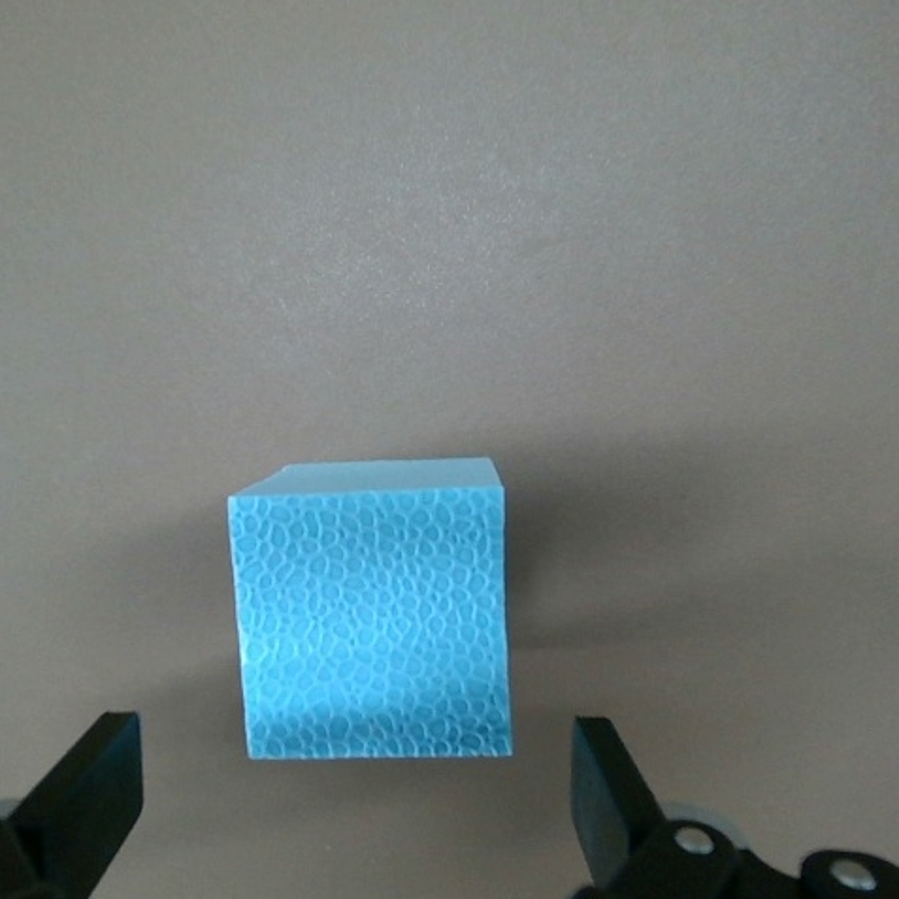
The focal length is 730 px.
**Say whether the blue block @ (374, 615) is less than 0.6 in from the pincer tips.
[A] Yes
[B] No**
B

